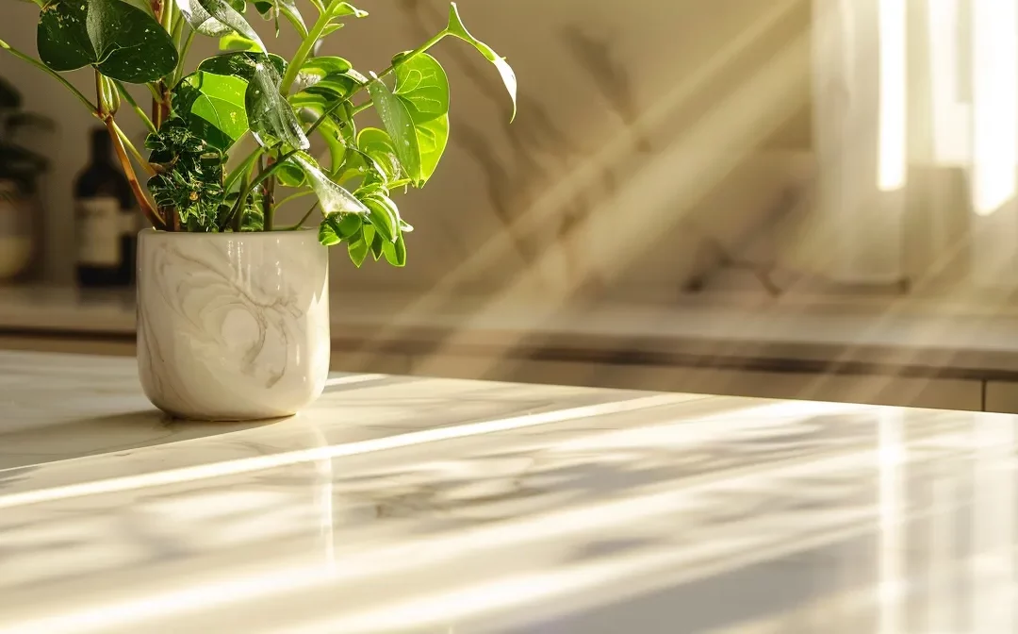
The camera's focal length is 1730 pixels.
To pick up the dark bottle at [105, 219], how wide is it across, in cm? 8.8 centimetres
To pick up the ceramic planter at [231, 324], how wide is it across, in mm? 131 millimetres
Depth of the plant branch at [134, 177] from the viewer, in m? 1.193 metres
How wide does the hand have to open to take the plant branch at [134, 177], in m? 0.007 metres
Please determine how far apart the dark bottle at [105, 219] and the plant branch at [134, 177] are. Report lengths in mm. 1406 millimetres
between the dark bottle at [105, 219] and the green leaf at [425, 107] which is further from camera the dark bottle
